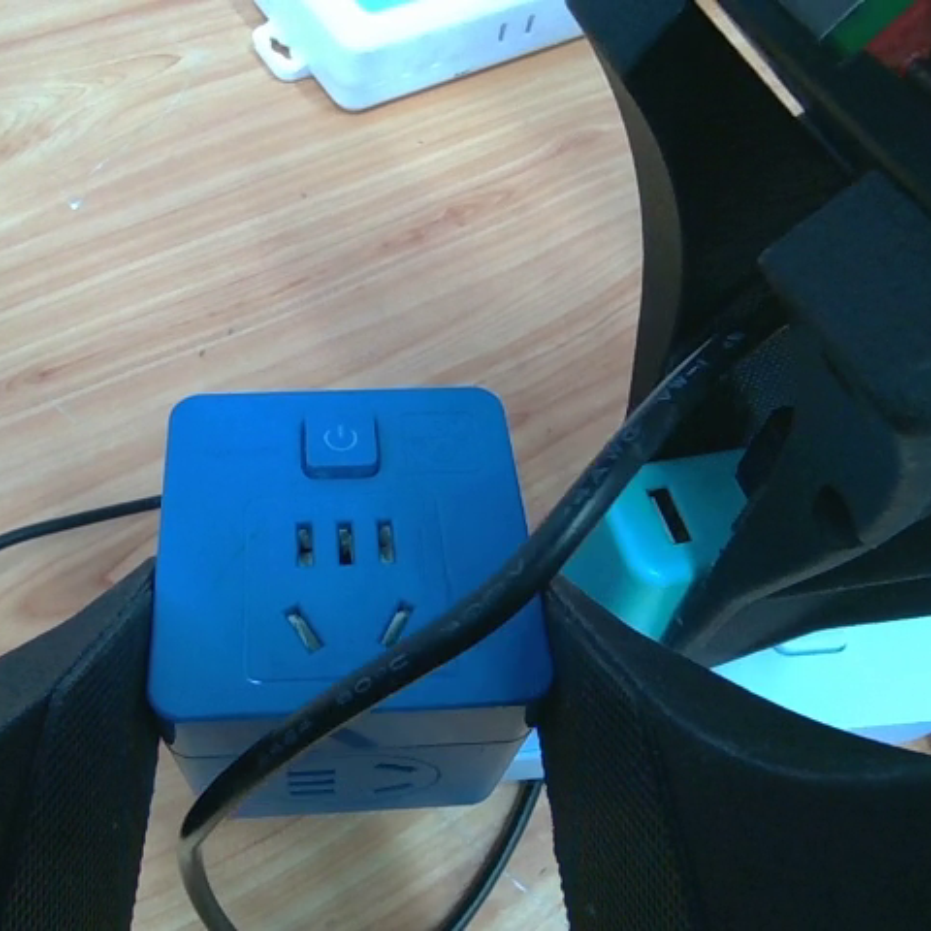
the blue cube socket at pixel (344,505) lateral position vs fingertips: 0.2 centimeters left.
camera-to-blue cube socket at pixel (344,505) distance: 13.4 centimeters.
